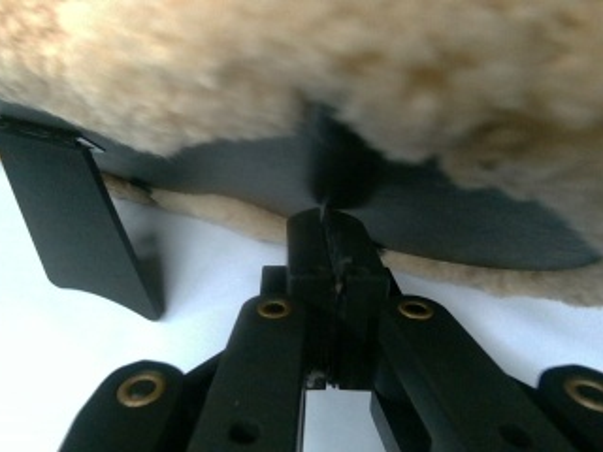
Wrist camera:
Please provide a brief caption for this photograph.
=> Black gripper beside a fuzzy tan and dark item
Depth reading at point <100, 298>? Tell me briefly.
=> About 0.155 metres from the camera.
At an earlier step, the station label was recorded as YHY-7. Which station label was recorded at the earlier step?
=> The recorded station label was YHY-7.
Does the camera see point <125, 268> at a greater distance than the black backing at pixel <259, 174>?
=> yep
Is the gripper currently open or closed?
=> The gripper is closed, with its fingertips brought together.
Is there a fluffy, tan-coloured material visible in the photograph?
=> Yes, a fluffy, tan-coloured material is visible.
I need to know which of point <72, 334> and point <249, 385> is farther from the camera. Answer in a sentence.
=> Point <72, 334> is the more distant one.
